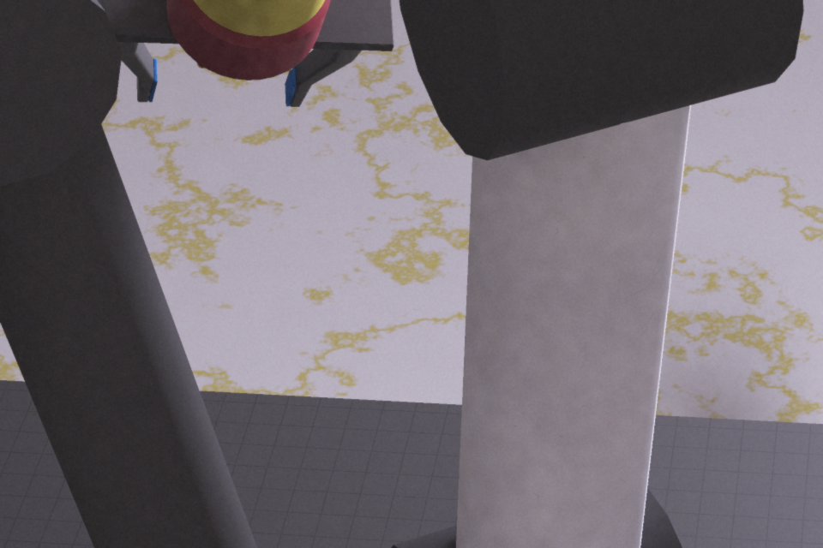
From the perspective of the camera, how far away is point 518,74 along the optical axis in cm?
75.9

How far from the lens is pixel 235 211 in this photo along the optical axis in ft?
10.279

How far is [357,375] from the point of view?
2889mm

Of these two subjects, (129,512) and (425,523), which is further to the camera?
(425,523)

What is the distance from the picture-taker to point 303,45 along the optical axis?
3.829 feet

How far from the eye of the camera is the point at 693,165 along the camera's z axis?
124.13 inches

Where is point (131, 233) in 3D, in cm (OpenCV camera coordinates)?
(-8.4, -1.2, 88.6)

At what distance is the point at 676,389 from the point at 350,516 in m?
1.559

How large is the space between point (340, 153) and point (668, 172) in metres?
2.389

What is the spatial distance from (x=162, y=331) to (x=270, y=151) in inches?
91.41

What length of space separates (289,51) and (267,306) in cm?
183.6

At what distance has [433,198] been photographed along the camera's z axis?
3131 millimetres

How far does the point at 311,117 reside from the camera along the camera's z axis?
3.274 metres

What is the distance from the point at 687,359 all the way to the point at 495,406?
1997mm

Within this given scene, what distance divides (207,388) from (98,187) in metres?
2.028

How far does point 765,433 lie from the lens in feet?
4.395

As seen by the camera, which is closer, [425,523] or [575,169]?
[575,169]

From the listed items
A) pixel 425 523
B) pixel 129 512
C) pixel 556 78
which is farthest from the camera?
pixel 425 523

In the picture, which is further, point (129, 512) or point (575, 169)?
point (129, 512)

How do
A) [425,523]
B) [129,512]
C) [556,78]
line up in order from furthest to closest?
[425,523] → [129,512] → [556,78]

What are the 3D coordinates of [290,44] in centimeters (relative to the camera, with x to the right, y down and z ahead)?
(-4.8, -9.0, 115.6)

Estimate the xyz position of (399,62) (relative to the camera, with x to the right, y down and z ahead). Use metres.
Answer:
(-0.013, -0.242, 3.358)

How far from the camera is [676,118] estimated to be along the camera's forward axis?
81.6 cm
